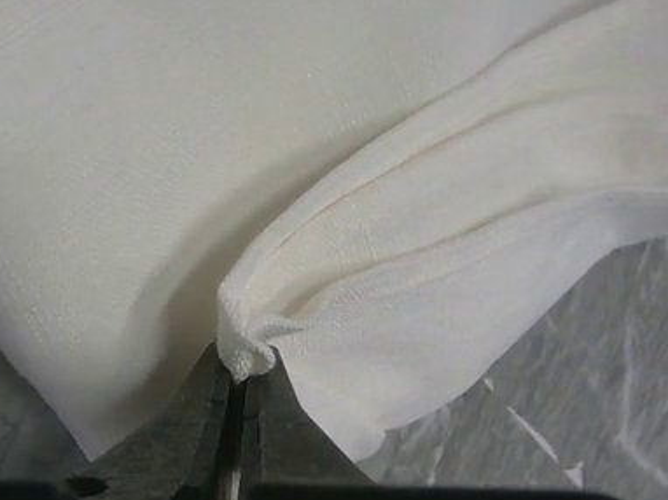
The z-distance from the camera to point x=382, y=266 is 17.1 centimetres.
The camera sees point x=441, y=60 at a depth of 18.5 centimetres.
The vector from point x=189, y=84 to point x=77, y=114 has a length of 2.6 centimetres.
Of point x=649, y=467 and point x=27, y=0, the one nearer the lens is point x=27, y=0.
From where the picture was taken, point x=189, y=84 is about 14.2 centimetres away.
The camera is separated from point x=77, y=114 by 12.6 centimetres.
